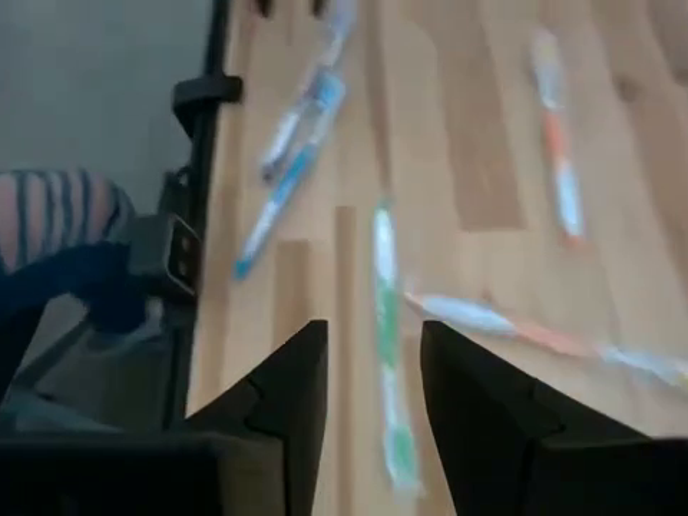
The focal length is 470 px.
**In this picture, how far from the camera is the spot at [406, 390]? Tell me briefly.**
Depth: 0.288 metres.

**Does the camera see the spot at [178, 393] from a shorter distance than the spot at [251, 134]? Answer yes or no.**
Yes

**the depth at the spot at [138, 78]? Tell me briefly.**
Close to 1.568 metres.

